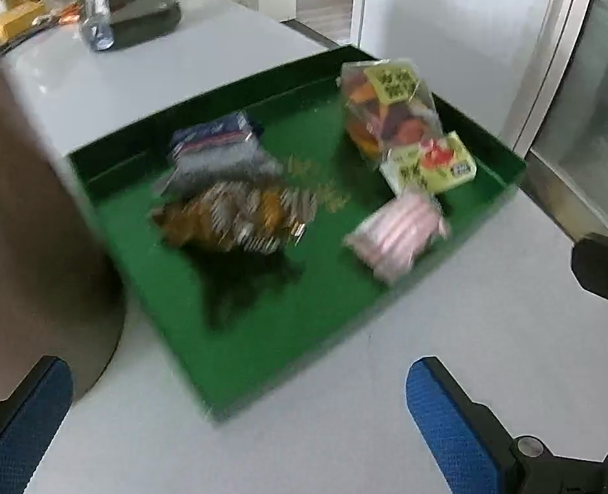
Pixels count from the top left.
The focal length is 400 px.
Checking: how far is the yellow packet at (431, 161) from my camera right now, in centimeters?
28.0 centimeters
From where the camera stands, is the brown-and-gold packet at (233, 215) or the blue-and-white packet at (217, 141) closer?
The brown-and-gold packet
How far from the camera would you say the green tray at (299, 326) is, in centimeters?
22.9 centimeters
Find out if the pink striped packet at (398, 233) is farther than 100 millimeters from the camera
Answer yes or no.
Yes
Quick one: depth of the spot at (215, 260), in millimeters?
249 millimeters
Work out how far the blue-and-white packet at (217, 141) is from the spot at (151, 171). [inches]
2.7 inches
